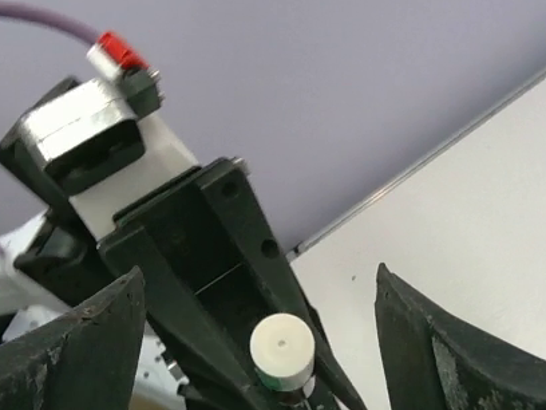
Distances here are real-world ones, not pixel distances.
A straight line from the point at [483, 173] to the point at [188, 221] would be 54.5 cm long.
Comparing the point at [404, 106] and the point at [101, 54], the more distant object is the point at [404, 106].
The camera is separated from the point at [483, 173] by 68.5 cm.
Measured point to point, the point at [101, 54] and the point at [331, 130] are 55.3 cm apart.
